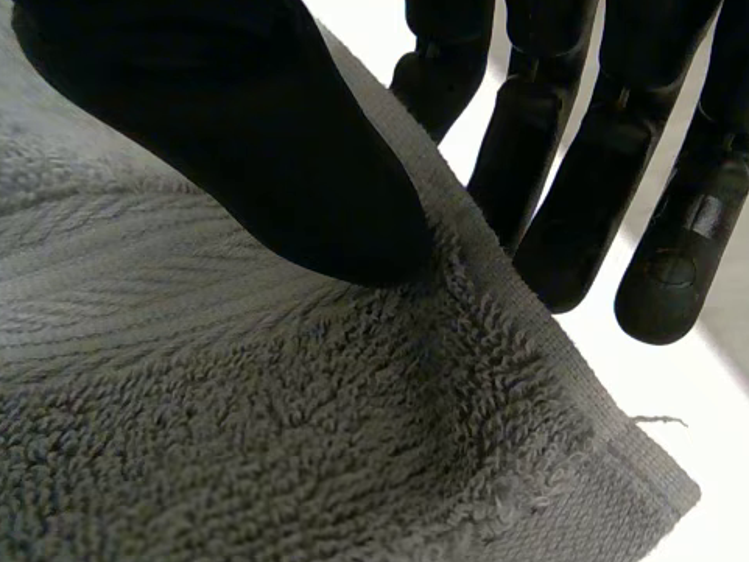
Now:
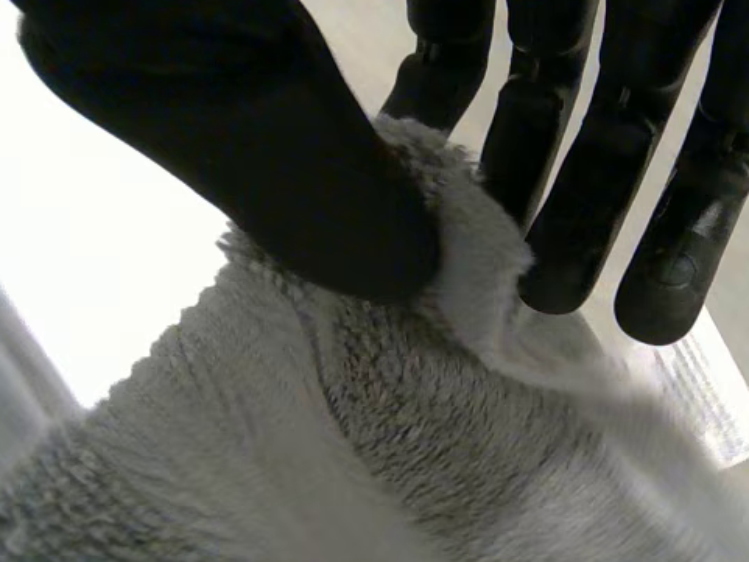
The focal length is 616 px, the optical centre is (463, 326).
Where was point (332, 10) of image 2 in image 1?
out of view
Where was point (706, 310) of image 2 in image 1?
out of view
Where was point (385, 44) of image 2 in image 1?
out of view
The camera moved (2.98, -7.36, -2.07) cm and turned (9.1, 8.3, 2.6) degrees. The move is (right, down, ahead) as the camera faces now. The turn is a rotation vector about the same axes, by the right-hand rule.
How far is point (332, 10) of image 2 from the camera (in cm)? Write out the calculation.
Same point in image 1: out of view, so can't triangulate
Estimated depth ≈ 67.4 cm
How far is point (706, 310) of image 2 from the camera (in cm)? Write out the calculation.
Same point in image 1: out of view, so can't triangulate
Estimated depth ≈ 52.4 cm
